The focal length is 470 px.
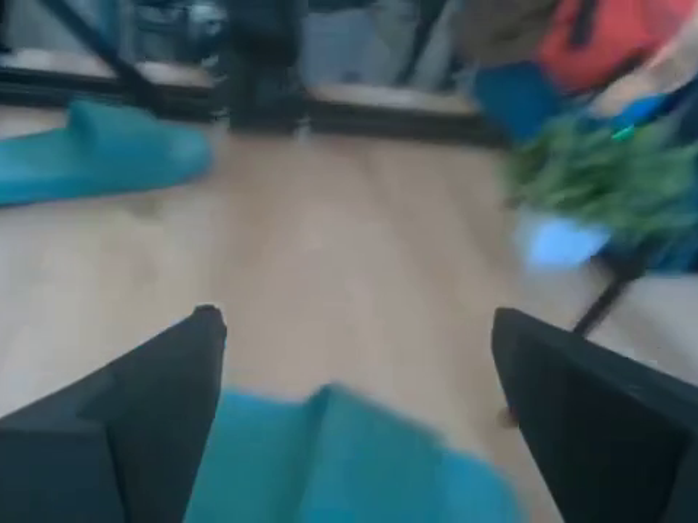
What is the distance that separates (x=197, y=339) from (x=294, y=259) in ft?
1.18

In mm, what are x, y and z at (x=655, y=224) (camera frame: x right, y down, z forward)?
(263, -32, 433)

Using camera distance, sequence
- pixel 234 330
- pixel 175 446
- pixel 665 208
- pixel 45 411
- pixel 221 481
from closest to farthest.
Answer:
pixel 45 411 < pixel 175 446 < pixel 221 481 < pixel 234 330 < pixel 665 208

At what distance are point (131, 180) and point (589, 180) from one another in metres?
0.44

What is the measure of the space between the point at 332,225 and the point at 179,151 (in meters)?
0.18

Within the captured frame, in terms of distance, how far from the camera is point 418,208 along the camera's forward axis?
567 millimetres

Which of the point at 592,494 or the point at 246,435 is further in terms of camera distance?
the point at 246,435

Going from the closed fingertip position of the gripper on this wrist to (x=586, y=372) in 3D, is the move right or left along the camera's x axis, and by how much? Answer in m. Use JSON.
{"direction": "right", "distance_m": 0.037}

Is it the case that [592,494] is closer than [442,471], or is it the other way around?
[592,494]

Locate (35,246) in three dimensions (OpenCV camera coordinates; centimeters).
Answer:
(-26.9, -1.3, 38.3)

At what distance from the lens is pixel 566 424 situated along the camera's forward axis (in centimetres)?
8.1

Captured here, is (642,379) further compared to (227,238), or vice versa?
(227,238)

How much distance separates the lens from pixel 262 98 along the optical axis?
59.8cm

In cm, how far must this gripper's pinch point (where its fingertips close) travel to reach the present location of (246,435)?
20.1

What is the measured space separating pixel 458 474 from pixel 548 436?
22.9cm

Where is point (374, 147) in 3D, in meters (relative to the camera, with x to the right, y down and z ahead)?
(0.033, -0.158, 0.663)

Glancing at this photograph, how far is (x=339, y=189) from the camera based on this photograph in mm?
561

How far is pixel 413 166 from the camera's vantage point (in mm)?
647

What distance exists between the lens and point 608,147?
451 millimetres

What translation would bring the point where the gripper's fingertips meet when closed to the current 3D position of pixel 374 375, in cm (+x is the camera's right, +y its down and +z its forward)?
(1.8, 6.9, 25.8)

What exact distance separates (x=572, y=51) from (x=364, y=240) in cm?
28.9

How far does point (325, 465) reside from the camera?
237 millimetres

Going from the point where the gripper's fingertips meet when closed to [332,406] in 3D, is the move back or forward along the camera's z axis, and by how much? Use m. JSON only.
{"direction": "forward", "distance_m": 0.156}

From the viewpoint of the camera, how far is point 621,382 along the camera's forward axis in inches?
2.99

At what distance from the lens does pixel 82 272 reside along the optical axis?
373mm

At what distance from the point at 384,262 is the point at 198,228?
7.28 inches

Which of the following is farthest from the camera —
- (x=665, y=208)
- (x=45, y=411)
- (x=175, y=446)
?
(x=665, y=208)
